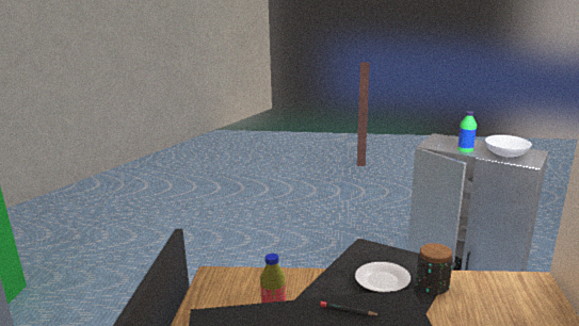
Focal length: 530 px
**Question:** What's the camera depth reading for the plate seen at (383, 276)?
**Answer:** Approx. 1.39 meters

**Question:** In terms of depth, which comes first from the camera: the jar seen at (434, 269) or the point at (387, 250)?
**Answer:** The jar seen at (434, 269)

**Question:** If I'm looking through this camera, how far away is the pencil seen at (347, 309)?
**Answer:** Approx. 0.83 meters

